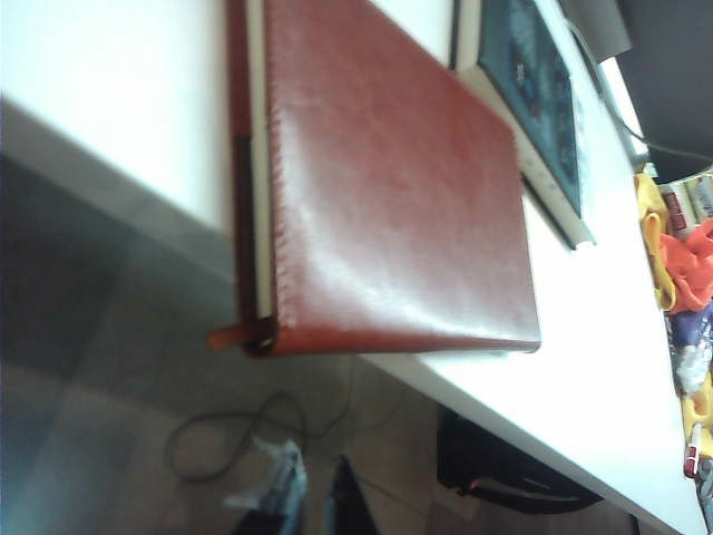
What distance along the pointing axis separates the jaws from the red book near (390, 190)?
About 0.126 m, forward only.
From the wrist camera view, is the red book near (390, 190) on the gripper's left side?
No
